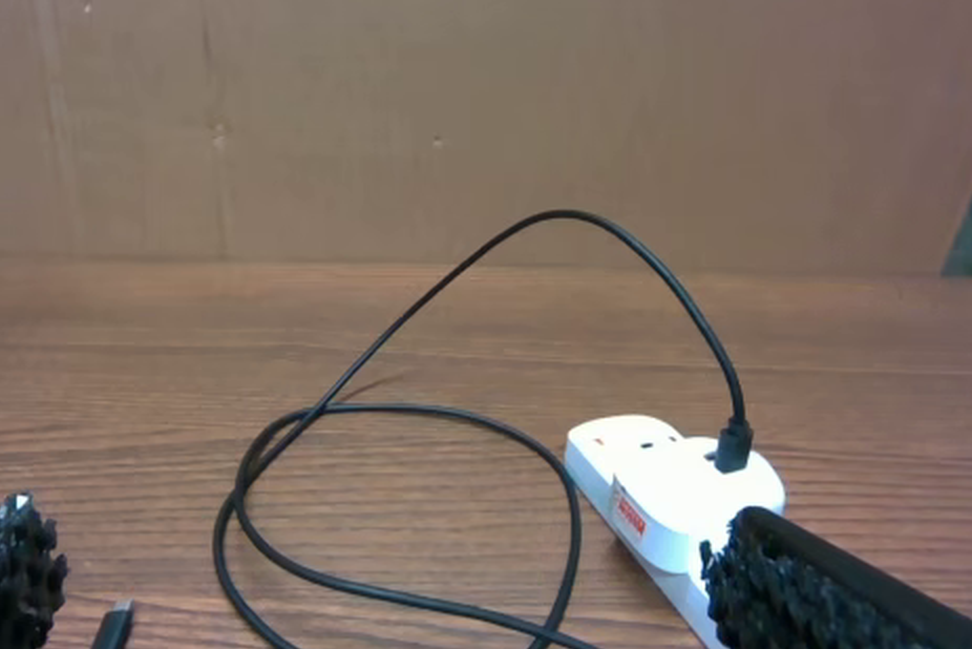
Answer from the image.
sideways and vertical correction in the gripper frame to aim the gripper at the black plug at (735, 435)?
Move the gripper 142 millimeters to the right and 104 millimeters down.
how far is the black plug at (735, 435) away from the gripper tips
Around 241 millimeters to the black plug at (735, 435).
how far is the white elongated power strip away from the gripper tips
Around 227 millimeters to the white elongated power strip.
